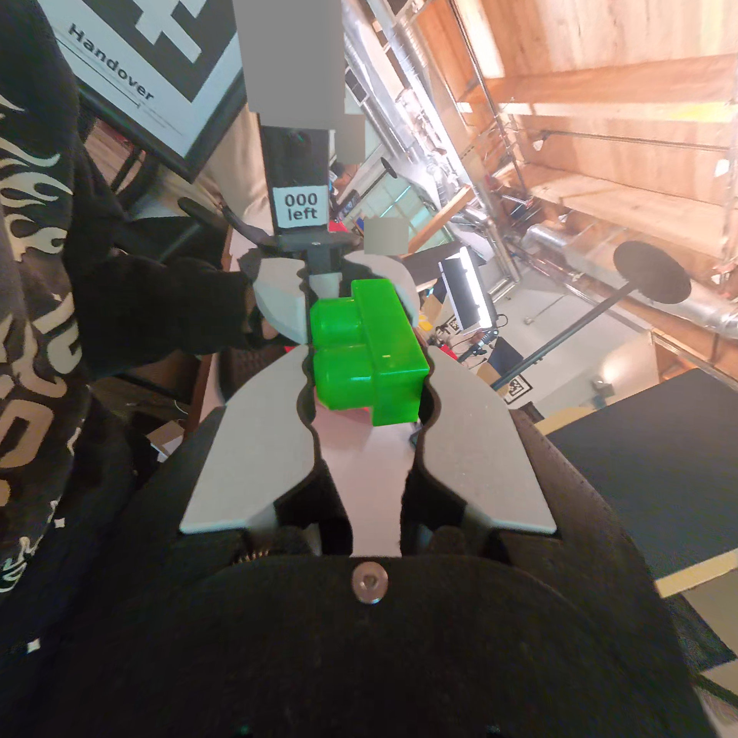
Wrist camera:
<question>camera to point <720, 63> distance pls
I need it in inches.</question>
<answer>About 80.8 in</answer>
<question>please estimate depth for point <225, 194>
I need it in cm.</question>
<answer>About 87.6 cm</answer>
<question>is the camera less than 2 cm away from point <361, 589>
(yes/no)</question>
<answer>No</answer>
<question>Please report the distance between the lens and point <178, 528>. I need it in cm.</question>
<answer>About 6.1 cm</answer>
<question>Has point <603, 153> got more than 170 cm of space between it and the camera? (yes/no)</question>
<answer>Yes</answer>
